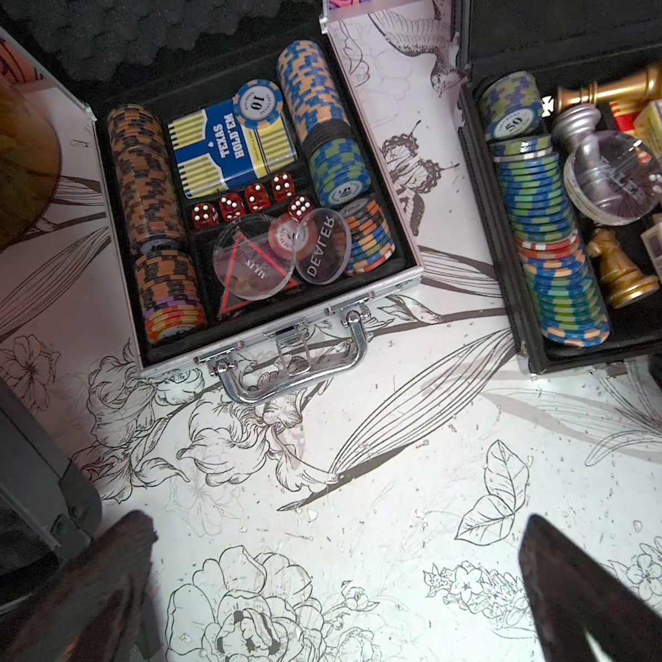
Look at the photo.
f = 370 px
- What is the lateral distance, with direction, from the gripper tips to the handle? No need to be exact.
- Looks like 6 cm left.
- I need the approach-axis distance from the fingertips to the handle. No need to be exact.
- About 15 cm.
